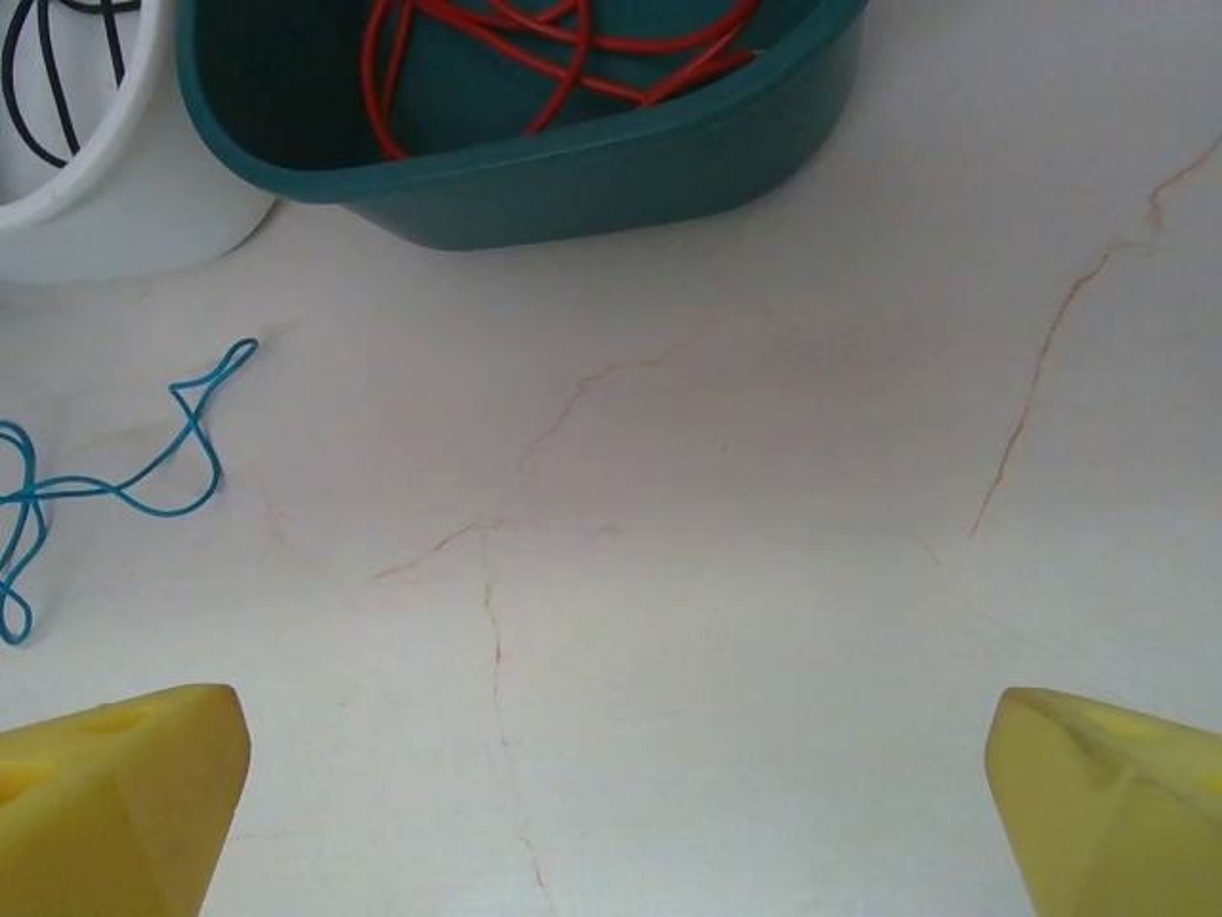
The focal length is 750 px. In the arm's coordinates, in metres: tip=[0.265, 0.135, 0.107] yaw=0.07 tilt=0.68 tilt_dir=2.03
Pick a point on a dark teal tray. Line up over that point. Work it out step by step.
Dark teal tray: pixel (270, 67)
Going straight down, the gripper lands at: (731, 654)
Offset right in the image ~ -0.110 m
Offset up in the image ~ 0.149 m
Image right, in the arm's axes = (cos(yaw), sin(yaw)) = (cos(0.07), sin(0.07)) = (0.998, 0.070)
Image up, in the arm's axes = (-sin(yaw), cos(yaw)) = (-0.070, 0.998)
Move = offset right * image right + offset up * image up = -0.110 * (0.998, 0.070) + 0.149 * (-0.070, 0.998) = (-0.120, 0.141) m
Target = tip + move = (0.265, 0.135) + (-0.120, 0.141) = (0.145, 0.276) m
Distance to move = sqrt((-0.120)**2 + 0.141**2) = 0.185 m
Lined up before the move (within 0.02 m)? 0.185 >= 0.02, so no
